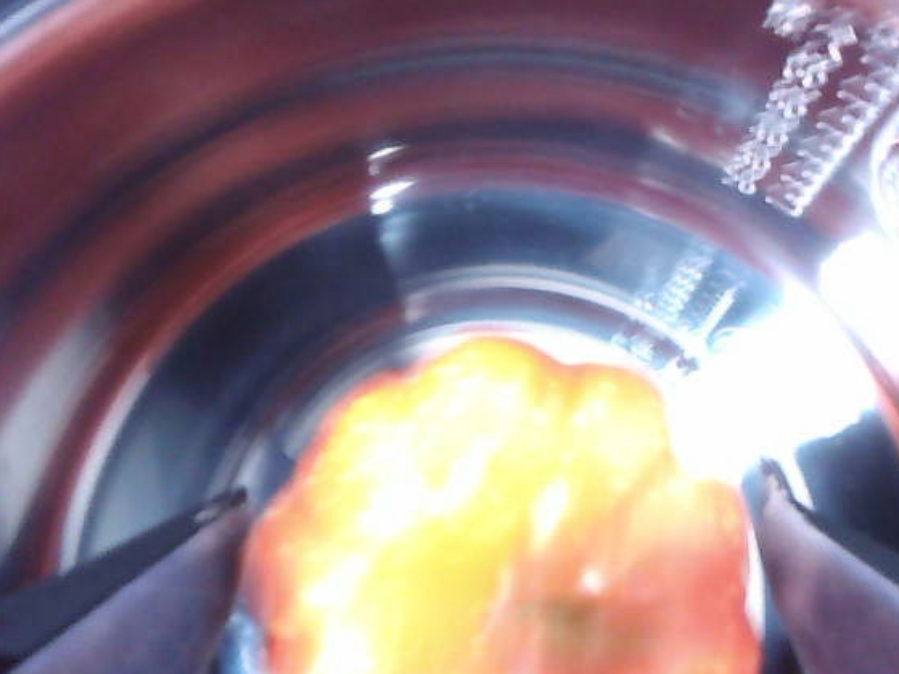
how far to the pumpkin from the fingertips
I need it in centimetres. Roughly is fine. Spell it out. three centimetres
